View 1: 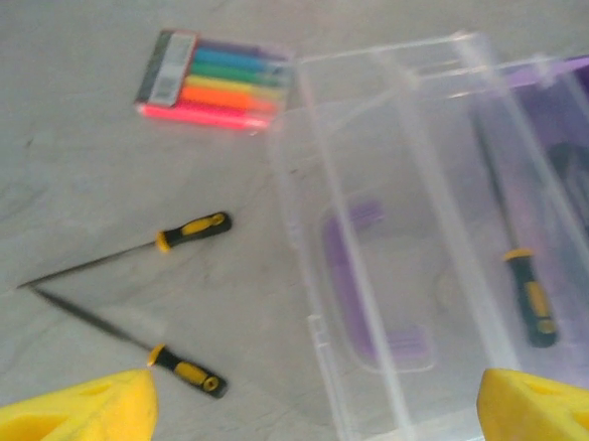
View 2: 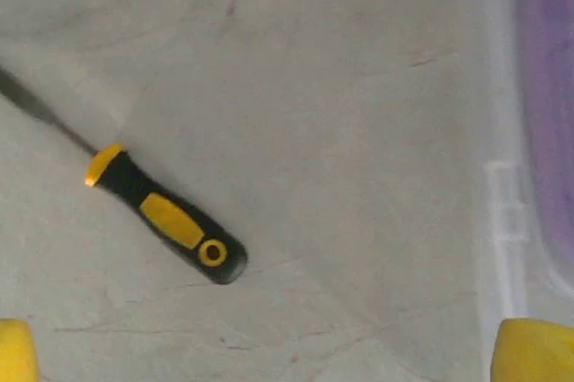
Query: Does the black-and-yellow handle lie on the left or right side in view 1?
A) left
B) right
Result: B
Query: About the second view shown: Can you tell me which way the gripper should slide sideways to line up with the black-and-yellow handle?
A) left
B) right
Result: A
